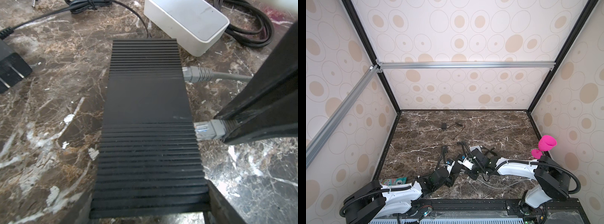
Prompt: So how far away from us is the marble table located at (26, 135) in this picture? In centimeters, please. Use a full sentence.
Response: The marble table located at (26, 135) is at a depth of 12.4 cm.

Prompt: So how far away from us is pixel (132, 192) in this picture? In centimeters, please. Use a full sentence.
Response: Pixel (132, 192) is at a depth of 8.0 cm.

Prompt: So how far away from us is the black ribbed switch located at (147, 113) in this picture? In centimeters, please. Use a full sentence.
Response: The black ribbed switch located at (147, 113) is at a depth of 10.0 cm.

Prompt: So how far away from us is pixel (16, 3) in this picture? In centimeters, please. Use a full sentence.
Response: Pixel (16, 3) is at a depth of 17.7 cm.

Prompt: So how far away from us is pixel (22, 155) in this picture? In centimeters, please. Use a full sentence.
Response: Pixel (22, 155) is at a depth of 11.8 cm.

Prompt: So how far away from us is pixel (73, 103) in this picture? In centimeters, please. Use a full sentence.
Response: Pixel (73, 103) is at a depth of 14.0 cm.

Prompt: Which one is farther, camera-wise: pixel (183, 108) or pixel (78, 54)? Use a full sentence.
Response: Looking at pixel (183, 108) and pixel (78, 54), the one further back is pixel (78, 54).

